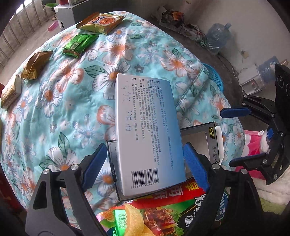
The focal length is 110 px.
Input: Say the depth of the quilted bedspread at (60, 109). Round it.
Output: 14 cm
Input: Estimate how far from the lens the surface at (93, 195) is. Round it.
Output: 11 cm
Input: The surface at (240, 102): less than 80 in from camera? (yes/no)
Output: Yes
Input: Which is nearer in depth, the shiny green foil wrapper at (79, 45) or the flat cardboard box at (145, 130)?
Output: The flat cardboard box
